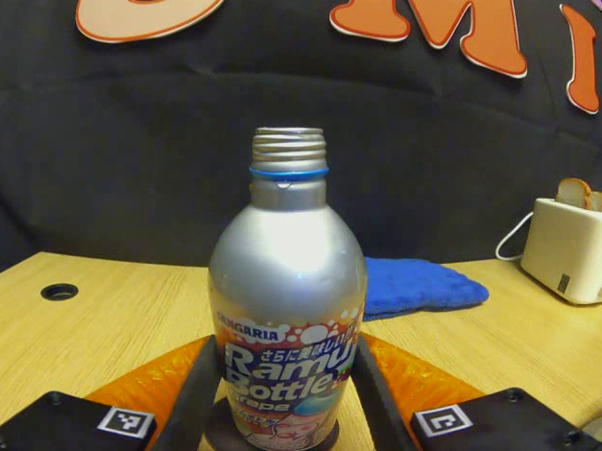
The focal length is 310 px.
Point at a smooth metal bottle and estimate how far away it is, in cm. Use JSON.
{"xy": [287, 306], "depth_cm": 8.8}
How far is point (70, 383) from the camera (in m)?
0.168
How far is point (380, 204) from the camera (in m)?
0.425
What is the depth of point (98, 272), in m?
0.372
